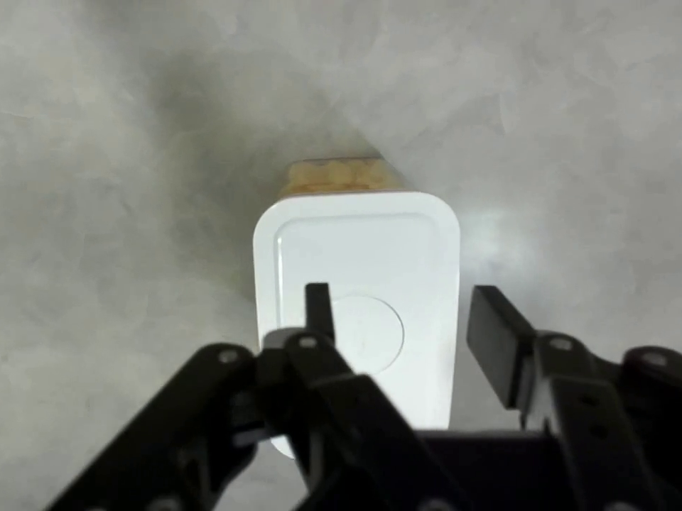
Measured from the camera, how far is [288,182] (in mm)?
402

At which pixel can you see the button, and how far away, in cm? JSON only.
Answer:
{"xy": [369, 333], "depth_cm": 28.6}

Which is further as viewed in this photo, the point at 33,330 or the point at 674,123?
the point at 33,330

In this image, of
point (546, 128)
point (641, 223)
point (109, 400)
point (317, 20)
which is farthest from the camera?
point (109, 400)

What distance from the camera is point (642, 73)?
400 millimetres

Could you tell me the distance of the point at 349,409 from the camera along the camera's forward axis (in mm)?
93

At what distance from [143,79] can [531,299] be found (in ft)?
1.193

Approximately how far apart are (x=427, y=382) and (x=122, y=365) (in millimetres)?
300

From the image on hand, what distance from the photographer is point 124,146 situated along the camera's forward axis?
398 millimetres

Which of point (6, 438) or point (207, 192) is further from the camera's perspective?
point (6, 438)

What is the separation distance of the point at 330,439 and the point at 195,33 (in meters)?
0.356

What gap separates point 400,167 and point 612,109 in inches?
6.47

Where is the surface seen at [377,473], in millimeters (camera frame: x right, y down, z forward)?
(5, 32, 76)

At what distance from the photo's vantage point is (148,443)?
0.088m

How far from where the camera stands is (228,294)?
0.446 m

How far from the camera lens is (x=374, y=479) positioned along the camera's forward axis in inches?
2.94

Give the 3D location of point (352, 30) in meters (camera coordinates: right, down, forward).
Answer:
(0.008, -0.163, 0.378)

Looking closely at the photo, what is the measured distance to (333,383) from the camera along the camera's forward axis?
10.1 cm
